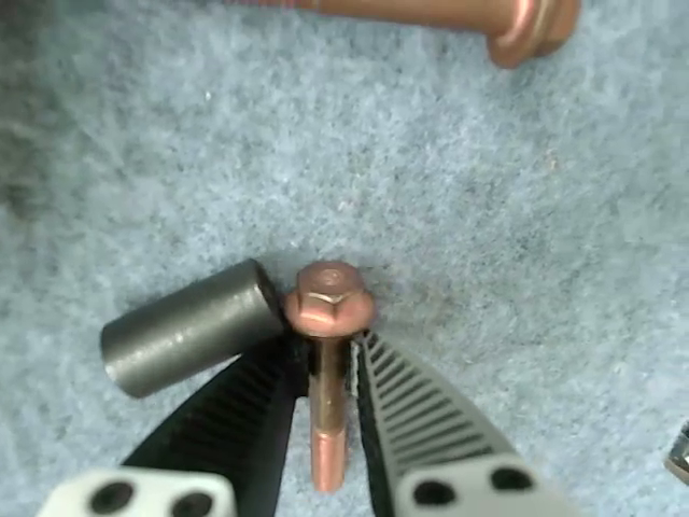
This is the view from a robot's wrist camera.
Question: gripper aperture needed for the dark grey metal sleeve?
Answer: 1.7 centimetres

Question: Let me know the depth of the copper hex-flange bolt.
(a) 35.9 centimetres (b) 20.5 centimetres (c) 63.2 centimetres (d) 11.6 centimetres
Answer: (d)

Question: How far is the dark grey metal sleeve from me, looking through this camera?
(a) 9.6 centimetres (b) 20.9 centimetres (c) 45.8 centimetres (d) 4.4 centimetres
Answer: (a)

